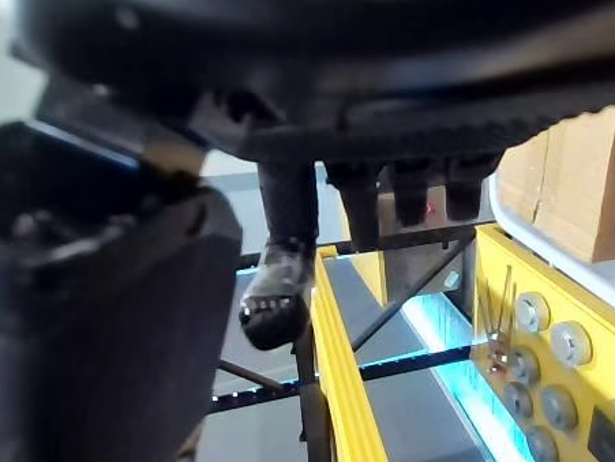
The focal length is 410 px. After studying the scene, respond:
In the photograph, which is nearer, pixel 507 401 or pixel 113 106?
pixel 113 106

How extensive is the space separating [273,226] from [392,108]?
0.179ft

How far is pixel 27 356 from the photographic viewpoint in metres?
0.04

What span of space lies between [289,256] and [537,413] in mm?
1079

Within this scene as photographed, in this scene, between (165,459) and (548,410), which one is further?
(548,410)

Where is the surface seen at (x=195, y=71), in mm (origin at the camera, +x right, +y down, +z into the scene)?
(-14, -20, 53)

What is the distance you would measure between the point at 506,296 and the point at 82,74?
1.13m

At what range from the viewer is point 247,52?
0.05 m

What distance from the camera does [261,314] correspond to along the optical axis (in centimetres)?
8.1

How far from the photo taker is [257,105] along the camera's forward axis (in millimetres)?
60

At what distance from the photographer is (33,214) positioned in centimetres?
5.0

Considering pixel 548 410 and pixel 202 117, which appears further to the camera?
pixel 548 410

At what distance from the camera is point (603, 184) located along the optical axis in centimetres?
30.7

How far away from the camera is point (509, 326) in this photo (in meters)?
1.02

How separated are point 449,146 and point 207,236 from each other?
0.138ft

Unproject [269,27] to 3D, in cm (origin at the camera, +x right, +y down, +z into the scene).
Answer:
(-0.4, -2.3, 4.8)

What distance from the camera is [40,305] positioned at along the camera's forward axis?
0.04 meters

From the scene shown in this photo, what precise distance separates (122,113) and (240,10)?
0.02m

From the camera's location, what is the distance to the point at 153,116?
60 millimetres

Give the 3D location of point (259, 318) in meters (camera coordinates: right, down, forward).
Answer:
(-0.009, 0.017, 0.081)

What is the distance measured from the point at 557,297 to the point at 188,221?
95.8 centimetres
